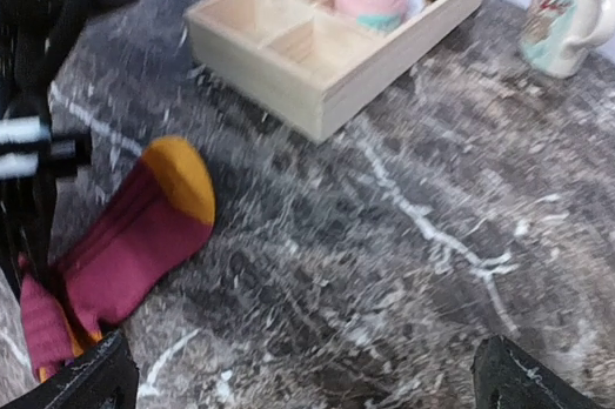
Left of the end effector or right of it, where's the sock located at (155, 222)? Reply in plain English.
Left.
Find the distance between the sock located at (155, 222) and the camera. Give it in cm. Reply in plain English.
The sock located at (155, 222) sits about 24.4 centimetres away.
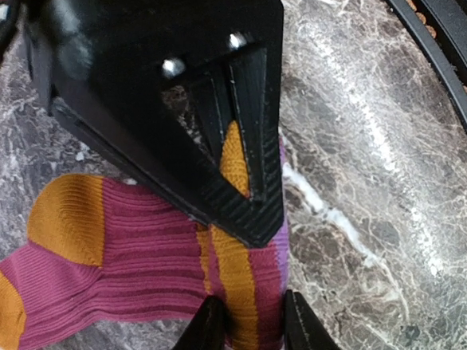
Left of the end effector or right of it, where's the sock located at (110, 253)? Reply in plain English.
Left.
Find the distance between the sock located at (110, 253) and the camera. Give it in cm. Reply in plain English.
The sock located at (110, 253) sits about 11.5 centimetres away.
